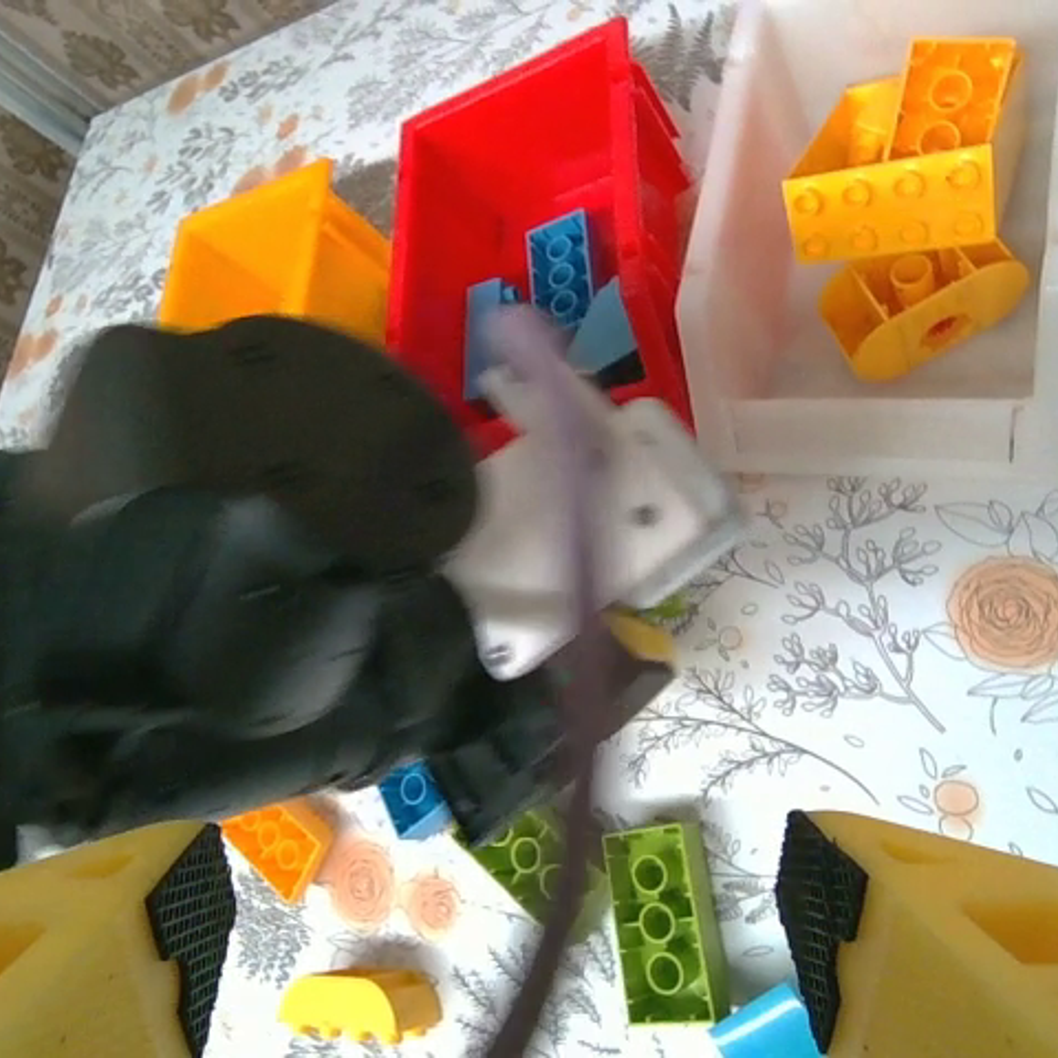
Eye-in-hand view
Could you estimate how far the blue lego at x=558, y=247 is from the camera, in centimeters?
41.5 cm
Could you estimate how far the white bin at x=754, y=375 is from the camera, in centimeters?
34.2 cm
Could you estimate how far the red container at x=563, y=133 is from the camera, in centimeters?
40.7 cm
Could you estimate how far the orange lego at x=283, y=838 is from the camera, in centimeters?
40.1 cm
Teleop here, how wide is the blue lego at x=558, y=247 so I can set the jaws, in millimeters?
29 mm
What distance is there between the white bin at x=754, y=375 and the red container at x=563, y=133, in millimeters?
159 mm
